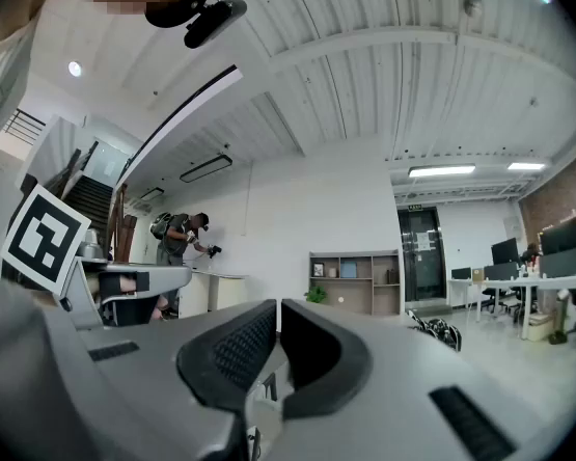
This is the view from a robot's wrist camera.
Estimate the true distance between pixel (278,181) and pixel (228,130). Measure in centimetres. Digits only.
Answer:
104.4
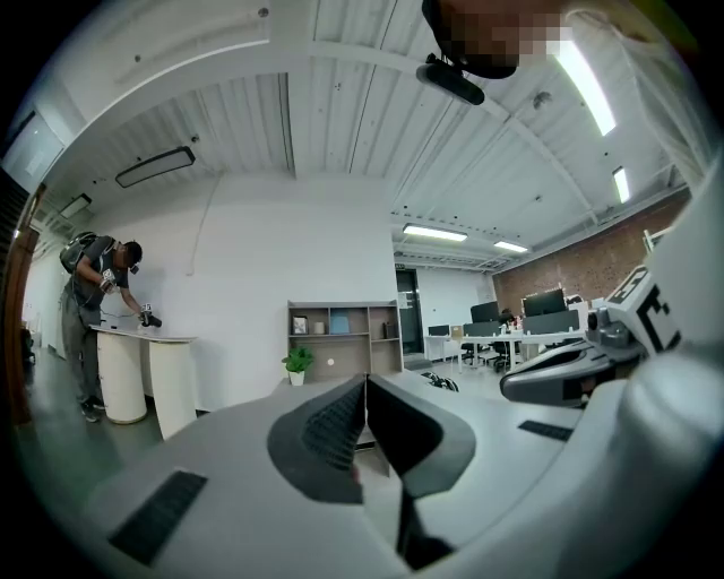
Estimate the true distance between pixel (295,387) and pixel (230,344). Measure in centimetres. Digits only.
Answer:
70.4
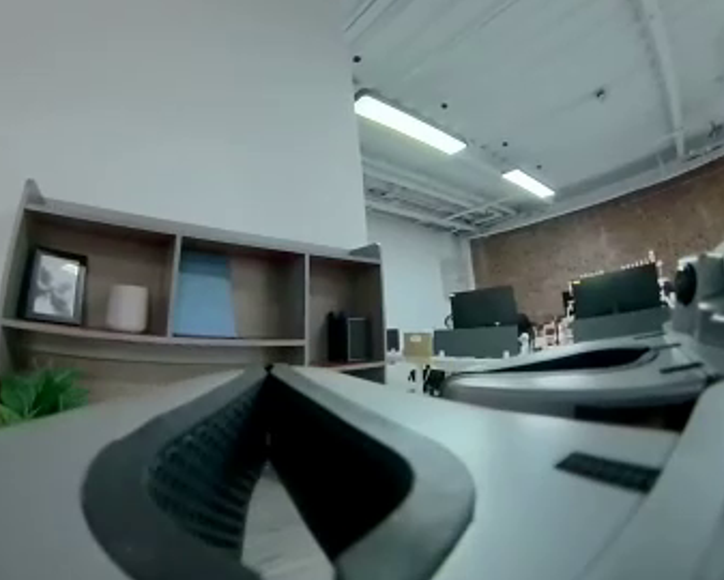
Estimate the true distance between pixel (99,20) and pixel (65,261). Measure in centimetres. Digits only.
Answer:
75.6
